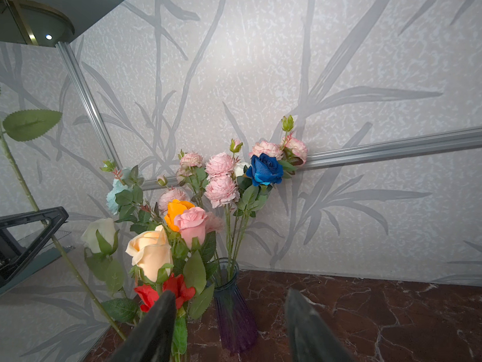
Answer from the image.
Prompt: A laser rangefinder at the camera fires one pulse that strikes both the cream rose at (148, 249) and the dark vase at (236, 323). Does the reflection off the cream rose at (148, 249) come back later?
Response: No

Prompt: Were the photo printed and hung upside down on a wall, which of the dark vase at (236, 323) or the blue rose at (264, 171) would be seen nearer the ceiling?
Response: The dark vase

Prompt: Is more or less of the cream rose at (148, 249) found on the photo's right half than on its left half?
Response: Less

Prompt: Looking at this photo, which side of the cream rose at (148, 249) holds the blue rose at (264, 171), left or right?
Response: Right

Prompt: Imagine walking toward the camera from a point far beyond both objects along its line of sight. Which would you reach second, the blue rose at (264, 171) or the cream rose at (148, 249)?
Response: The cream rose

Prompt: Suppose you tipped the photo onto its side so its top edge faced right. Which of the dark vase at (236, 323) or the blue rose at (264, 171) would sit nearer the left edge?
Response: The dark vase

